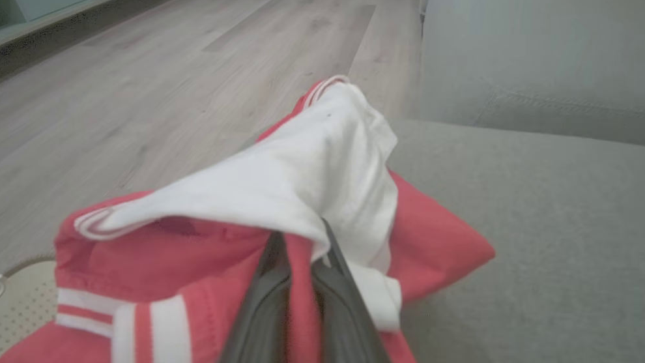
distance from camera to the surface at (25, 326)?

Approx. 43.6 cm.

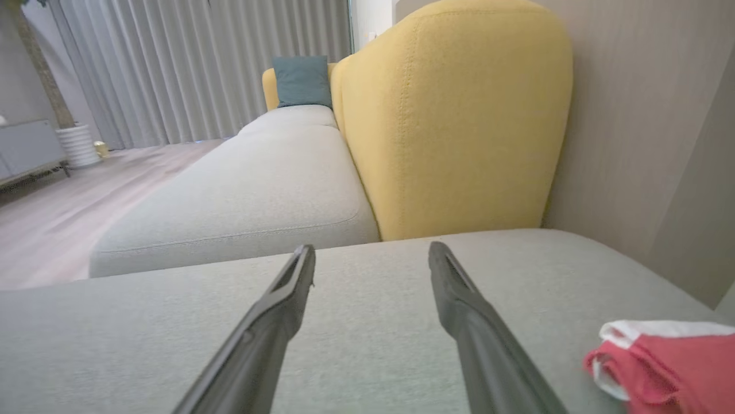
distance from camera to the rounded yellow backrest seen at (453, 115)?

Approx. 41.6 cm.

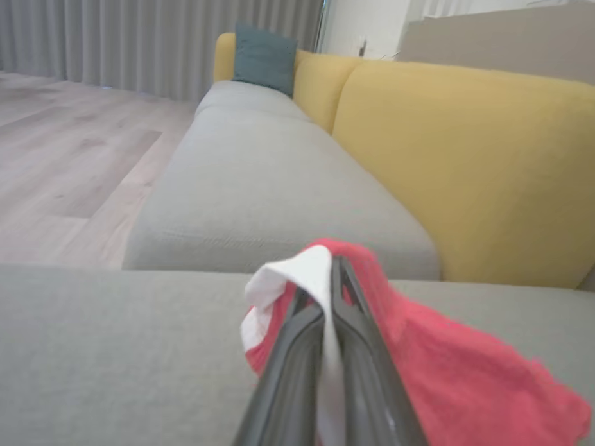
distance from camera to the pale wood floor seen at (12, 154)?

Approx. 141.1 cm.

